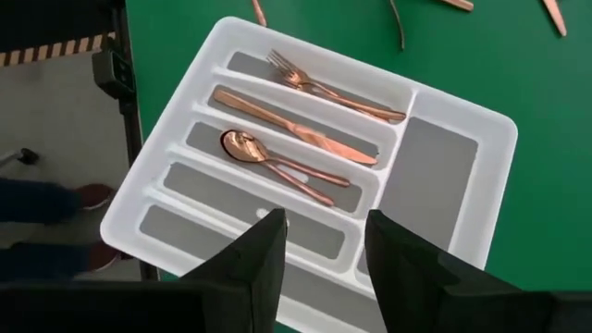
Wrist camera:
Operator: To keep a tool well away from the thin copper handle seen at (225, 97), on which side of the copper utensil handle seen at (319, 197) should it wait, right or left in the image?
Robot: right
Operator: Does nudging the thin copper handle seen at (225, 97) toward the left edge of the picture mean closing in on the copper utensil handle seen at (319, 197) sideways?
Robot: no
